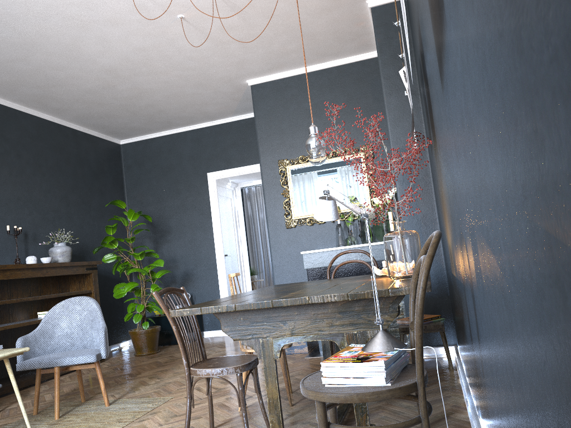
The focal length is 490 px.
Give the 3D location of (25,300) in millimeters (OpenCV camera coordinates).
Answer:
(-2522, 759, 4793)

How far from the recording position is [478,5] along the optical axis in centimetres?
74

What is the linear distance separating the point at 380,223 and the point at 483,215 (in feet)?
12.7

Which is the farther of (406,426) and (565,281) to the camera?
(406,426)

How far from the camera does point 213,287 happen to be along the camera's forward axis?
6.89 metres

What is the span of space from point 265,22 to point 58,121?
3.26 meters

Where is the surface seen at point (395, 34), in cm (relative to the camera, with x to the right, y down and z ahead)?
(92, -157, 414)

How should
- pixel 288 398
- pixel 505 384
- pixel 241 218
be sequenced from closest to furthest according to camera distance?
pixel 505 384 → pixel 288 398 → pixel 241 218

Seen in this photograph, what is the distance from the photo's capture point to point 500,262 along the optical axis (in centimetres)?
90

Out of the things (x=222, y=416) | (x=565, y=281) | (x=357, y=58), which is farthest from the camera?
(x=357, y=58)

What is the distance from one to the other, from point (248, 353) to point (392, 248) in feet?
4.02

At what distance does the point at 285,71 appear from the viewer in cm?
550

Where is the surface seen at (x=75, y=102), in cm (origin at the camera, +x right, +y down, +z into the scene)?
(-242, -137, 570)

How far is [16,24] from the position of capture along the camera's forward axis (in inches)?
154

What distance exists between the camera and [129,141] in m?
7.37

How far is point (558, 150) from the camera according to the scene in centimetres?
44

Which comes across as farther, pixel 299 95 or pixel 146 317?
pixel 146 317

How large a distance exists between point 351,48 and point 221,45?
53.4 inches

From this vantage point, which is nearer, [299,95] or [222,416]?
[222,416]

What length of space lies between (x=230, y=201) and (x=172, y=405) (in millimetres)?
4520

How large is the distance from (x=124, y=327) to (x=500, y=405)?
6.36 meters

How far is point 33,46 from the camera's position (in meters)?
4.29

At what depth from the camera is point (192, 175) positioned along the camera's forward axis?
7074mm
